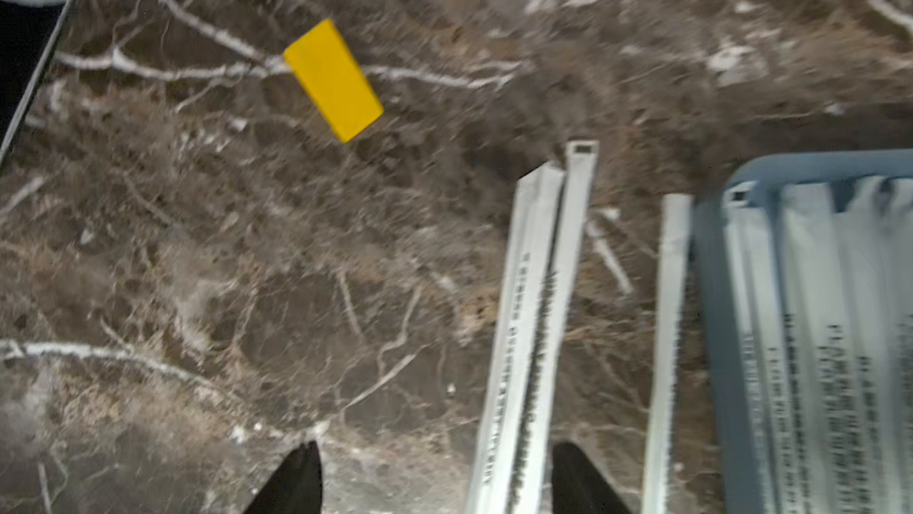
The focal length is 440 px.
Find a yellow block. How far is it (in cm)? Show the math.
Location: (326, 68)
Edges: (310, 97), (358, 66)
Span in pixels = sqrt((358 - 310)**2 + (97 - 66)**2) = 57 px
True span ~ 3.1 cm
Distance = focal length * true span / span in pixels = 440 * 3.1 / 57 = 23.9 cm
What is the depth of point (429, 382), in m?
0.235
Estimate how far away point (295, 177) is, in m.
0.257
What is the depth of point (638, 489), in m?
0.223
